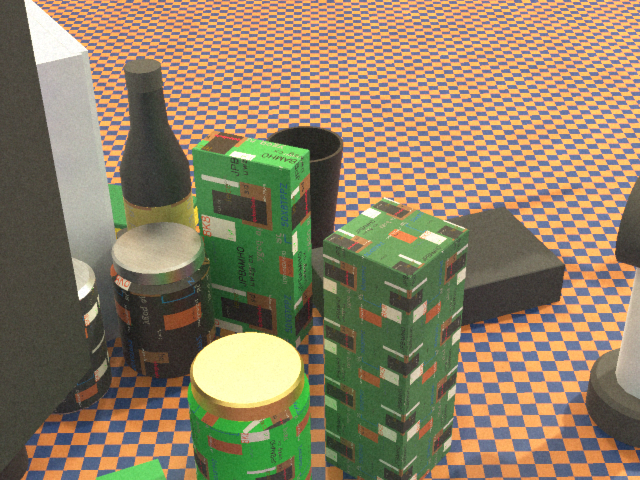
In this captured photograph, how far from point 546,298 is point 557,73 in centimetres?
53.6

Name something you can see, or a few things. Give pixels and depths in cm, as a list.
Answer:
- box [392, 340]: 62.9 cm

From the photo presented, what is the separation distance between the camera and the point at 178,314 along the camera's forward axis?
78.0 cm

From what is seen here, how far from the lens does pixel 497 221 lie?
3.089ft

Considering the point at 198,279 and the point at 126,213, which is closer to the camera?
the point at 198,279

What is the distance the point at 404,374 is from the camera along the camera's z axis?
2.089ft

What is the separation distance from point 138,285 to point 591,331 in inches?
15.68

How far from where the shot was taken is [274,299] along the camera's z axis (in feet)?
2.721

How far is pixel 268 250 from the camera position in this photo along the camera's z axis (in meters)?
0.804

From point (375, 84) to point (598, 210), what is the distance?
1.298 ft

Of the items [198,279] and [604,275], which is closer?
[198,279]

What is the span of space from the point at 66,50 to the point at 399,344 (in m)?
0.335

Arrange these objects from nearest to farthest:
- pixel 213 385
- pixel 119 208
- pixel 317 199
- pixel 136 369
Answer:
pixel 213 385 < pixel 136 369 < pixel 317 199 < pixel 119 208

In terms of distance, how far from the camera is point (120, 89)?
1309 mm

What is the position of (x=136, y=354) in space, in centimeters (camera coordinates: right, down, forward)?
(-15.1, 9.4, 80.6)

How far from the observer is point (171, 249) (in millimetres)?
782

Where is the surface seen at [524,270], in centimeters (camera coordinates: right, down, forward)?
(18.3, 2.7, 87.3)

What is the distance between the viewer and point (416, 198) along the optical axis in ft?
3.483
